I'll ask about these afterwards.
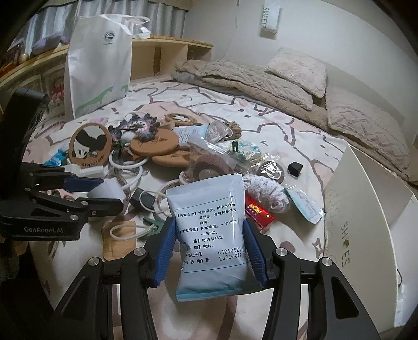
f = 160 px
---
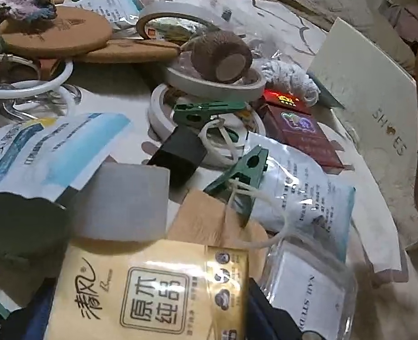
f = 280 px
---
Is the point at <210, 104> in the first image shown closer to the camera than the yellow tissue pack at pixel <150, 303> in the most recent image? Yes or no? no
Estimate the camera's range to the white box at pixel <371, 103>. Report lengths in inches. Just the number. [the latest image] 11.6
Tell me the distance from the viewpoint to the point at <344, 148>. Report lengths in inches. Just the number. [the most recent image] 11.0
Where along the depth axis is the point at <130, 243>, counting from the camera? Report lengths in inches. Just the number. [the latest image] 3.8
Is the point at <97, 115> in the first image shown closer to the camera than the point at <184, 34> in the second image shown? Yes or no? no
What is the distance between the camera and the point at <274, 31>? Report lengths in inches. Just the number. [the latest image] 20.2
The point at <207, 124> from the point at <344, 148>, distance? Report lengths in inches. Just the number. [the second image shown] 6.8
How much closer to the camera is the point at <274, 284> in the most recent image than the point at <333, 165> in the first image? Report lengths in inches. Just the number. 9.0
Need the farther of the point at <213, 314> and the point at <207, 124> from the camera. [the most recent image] point at <207, 124>
